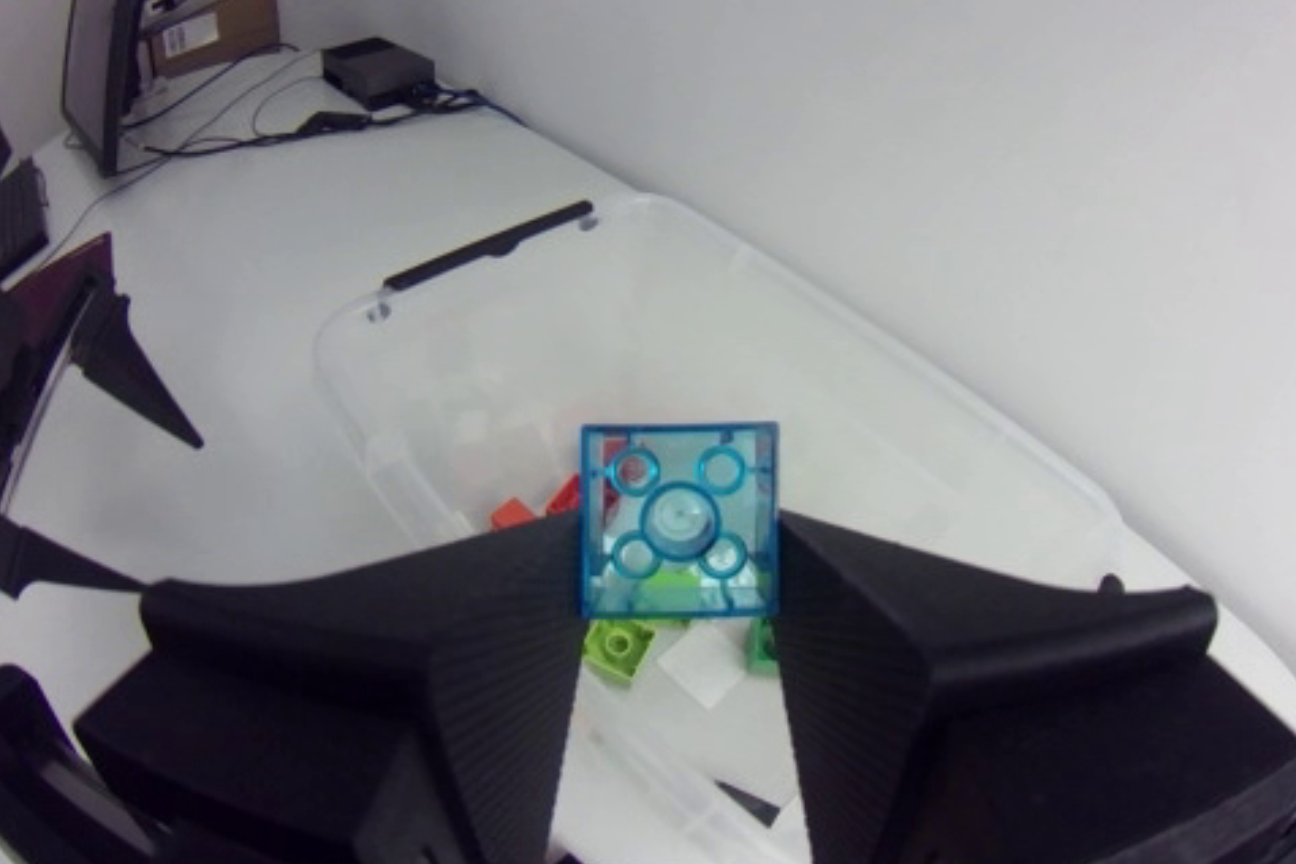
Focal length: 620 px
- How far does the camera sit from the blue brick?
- The depth is 0.09 m.
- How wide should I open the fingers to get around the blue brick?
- Around 0.03 m across.
